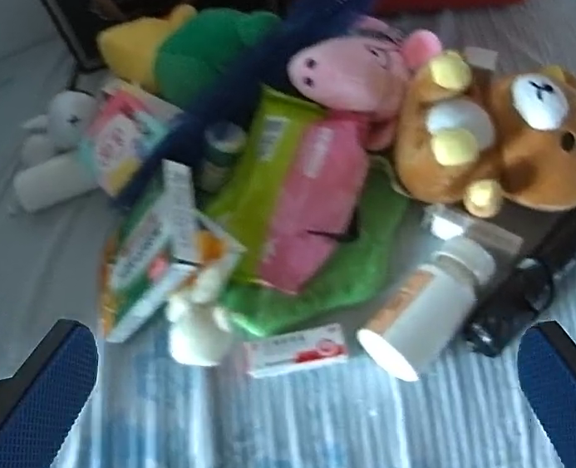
What distance is the spot at column 193, row 27 from the camera at? No need to be exact.
Answer:
18 inches
distance camera the spot at column 422, row 99
No need to be exact.
Answer:
14 inches
Checking: how far is the spot at column 314, row 220 from my camera right now? No need to be exact.
Answer:
15 inches
